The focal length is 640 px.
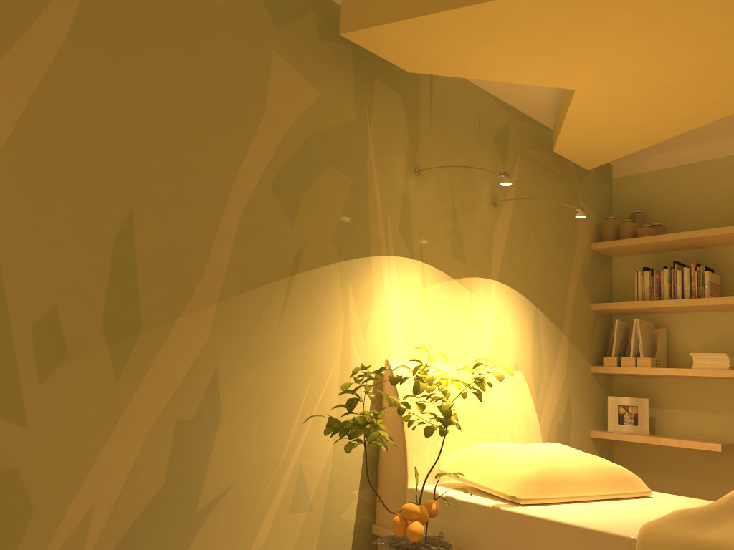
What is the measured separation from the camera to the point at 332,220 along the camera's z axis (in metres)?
2.65

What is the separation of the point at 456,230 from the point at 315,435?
130 centimetres

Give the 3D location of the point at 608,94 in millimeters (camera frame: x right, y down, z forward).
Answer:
(1111, -828, 2918)

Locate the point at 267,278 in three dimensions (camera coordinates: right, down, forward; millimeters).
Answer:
(-376, 12, 2405)

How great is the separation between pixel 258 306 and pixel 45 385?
771mm

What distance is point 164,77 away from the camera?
7.15 ft

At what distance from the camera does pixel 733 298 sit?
3.50 m

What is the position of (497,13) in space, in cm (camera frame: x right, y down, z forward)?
(48, -97, 235)

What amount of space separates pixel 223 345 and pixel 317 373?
438mm

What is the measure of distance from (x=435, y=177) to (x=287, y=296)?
3.57 feet

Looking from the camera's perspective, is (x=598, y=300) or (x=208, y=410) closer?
(x=208, y=410)

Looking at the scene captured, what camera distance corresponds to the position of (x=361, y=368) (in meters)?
1.97

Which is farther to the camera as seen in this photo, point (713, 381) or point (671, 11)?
point (713, 381)

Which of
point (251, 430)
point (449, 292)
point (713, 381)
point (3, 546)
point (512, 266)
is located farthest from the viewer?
point (713, 381)

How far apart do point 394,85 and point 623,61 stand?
100cm

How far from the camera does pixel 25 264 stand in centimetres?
183

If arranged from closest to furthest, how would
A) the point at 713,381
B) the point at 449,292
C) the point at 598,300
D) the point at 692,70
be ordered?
the point at 692,70
the point at 449,292
the point at 713,381
the point at 598,300

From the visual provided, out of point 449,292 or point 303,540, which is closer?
point 303,540

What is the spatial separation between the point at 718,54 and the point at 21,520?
293 cm

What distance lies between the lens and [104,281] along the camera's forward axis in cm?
198

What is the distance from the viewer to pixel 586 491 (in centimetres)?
244

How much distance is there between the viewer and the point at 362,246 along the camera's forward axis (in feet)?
9.04

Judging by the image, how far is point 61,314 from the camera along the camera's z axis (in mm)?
1890
